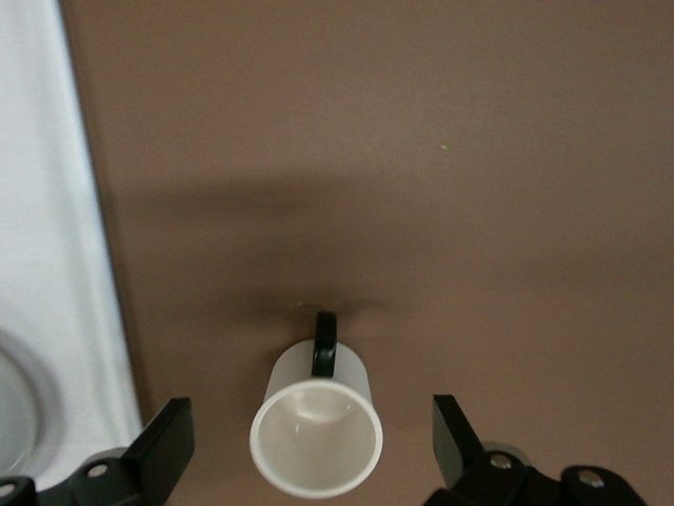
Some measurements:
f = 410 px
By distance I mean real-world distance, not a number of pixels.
The Euclidean distance from point x=588, y=311 to point x=493, y=235 measures 11.5 centimetres.
The Euclidean distance from point x=655, y=160 to point x=360, y=314 measures 27.6 centimetres.
The Euclidean distance from point x=296, y=401 to point x=412, y=200 measures 21.0 centimetres.
From the lens, point x=588, y=311 is about 36.2 centimetres away.
